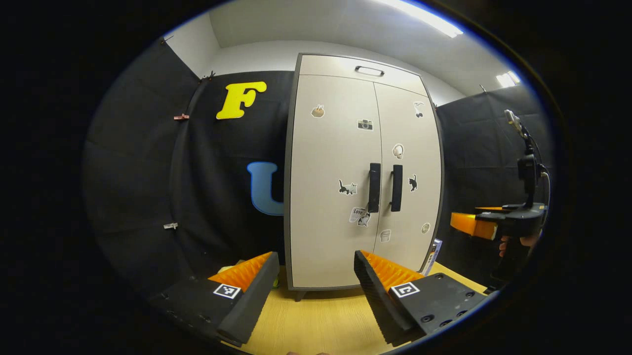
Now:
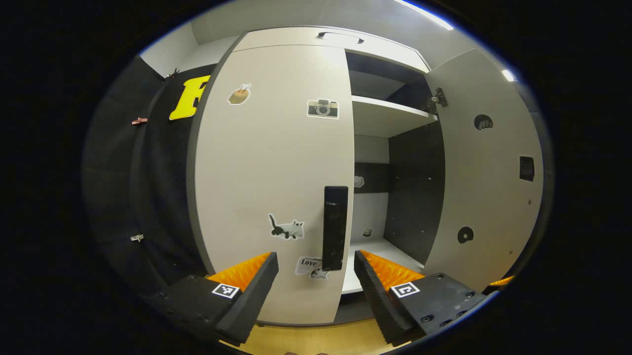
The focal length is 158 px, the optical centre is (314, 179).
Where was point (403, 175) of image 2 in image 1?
hidden
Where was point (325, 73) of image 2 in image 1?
[365, 103]
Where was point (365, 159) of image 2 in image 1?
hidden
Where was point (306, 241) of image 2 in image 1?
[358, 196]
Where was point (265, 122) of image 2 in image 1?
[337, 130]
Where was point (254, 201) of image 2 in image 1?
[332, 173]
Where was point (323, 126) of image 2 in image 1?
[366, 134]
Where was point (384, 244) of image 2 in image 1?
hidden
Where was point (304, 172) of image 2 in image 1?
[358, 157]
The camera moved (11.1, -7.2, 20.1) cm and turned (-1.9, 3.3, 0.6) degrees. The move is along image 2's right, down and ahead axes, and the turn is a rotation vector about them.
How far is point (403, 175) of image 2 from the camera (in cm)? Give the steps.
Same point in image 1: hidden, so can't triangulate
Depth ≈ 46.6 cm
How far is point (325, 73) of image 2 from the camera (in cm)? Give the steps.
Same point in image 1: (365, 103)
Lens distortion: too large to triangulate
Depth ≈ 22.2 cm
